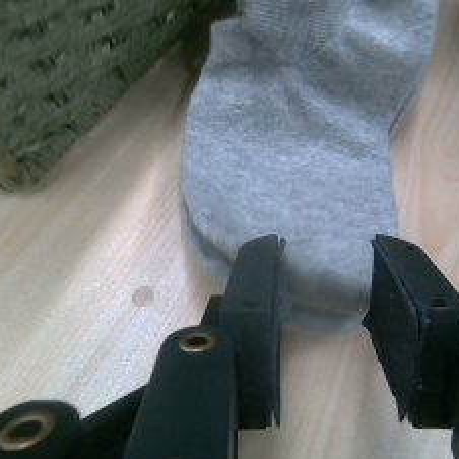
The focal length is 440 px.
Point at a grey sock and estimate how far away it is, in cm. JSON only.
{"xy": [311, 68], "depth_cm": 16.2}
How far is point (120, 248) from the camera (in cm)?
13.7
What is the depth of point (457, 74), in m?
0.215
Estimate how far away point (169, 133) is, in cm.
16.4
